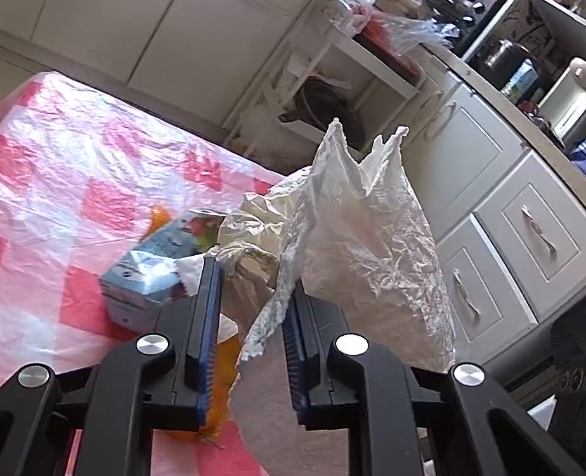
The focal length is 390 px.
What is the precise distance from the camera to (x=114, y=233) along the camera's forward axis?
33.6 cm

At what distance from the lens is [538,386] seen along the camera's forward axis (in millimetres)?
850

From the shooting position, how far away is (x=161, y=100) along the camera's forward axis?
3.943ft

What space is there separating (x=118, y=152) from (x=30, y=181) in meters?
0.124

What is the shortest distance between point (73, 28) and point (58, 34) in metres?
0.055

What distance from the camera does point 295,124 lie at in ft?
3.608

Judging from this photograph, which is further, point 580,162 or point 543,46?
point 543,46

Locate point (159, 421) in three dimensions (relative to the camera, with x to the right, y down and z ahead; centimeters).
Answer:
(-2.5, 3.8, 6.8)

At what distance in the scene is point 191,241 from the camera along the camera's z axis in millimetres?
302

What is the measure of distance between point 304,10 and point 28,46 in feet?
2.980

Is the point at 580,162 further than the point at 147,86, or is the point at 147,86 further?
the point at 147,86

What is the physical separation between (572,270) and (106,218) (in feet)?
2.735

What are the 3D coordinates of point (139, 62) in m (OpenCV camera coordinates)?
(-0.485, -0.549, 1.078)

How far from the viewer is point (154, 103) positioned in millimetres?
1189

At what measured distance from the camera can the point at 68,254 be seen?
28.7cm

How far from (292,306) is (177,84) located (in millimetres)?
1246

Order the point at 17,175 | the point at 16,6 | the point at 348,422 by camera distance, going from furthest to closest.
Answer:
the point at 16,6, the point at 17,175, the point at 348,422

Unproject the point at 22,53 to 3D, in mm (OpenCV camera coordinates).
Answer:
(-867, -565, 927)

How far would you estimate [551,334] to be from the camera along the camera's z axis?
73.3 centimetres

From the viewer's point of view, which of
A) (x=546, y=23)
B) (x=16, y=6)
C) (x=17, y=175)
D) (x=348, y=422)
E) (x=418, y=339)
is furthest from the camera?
(x=546, y=23)

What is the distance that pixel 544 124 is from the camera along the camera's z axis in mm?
832

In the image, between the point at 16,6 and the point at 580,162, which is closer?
the point at 580,162

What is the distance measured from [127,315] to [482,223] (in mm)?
856
